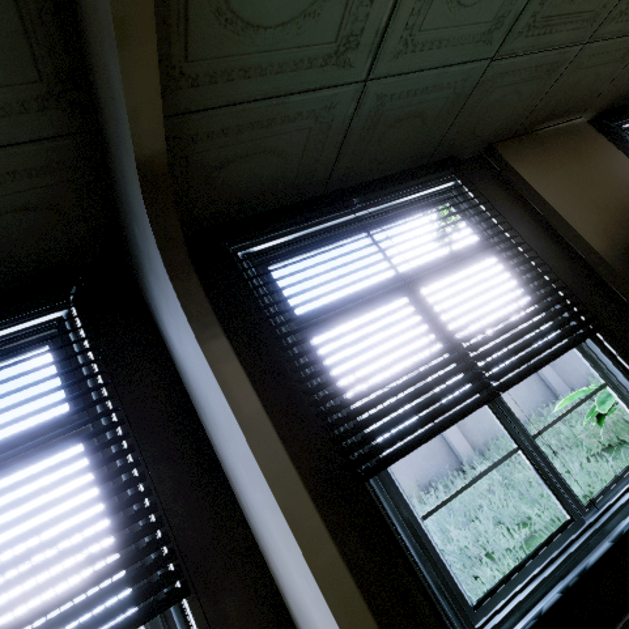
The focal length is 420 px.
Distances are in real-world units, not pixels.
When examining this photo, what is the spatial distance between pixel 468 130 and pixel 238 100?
211 centimetres

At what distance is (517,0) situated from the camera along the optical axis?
2.35 metres

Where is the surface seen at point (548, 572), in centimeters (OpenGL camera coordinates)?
(112, -124, -216)

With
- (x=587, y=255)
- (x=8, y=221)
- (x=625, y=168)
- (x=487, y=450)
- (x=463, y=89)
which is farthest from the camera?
(x=487, y=450)

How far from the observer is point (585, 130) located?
4.16 metres

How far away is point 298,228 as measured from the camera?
2786 mm

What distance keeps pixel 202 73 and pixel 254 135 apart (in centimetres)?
47

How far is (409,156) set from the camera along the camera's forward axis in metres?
3.12

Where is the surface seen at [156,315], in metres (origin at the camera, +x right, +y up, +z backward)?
(-0.83, 0.00, -2.10)

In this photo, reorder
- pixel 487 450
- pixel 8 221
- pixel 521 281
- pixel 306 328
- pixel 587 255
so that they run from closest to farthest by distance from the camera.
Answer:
pixel 8 221 → pixel 306 328 → pixel 521 281 → pixel 587 255 → pixel 487 450

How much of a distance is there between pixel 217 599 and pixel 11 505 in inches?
37.3

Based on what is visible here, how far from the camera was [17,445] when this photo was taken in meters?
1.81

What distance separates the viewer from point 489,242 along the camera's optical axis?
327 centimetres

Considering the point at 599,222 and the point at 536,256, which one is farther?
the point at 599,222

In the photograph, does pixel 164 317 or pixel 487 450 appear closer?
pixel 164 317

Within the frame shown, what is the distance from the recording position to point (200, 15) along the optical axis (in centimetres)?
146

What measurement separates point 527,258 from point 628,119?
2724mm

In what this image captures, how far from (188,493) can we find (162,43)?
1.86 metres

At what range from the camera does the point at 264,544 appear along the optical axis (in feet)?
5.59

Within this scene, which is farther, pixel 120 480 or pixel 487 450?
pixel 487 450

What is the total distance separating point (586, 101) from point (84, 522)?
5.01m

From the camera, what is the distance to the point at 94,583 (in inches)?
62.7

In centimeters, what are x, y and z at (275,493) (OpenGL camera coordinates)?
(-12, -53, -125)
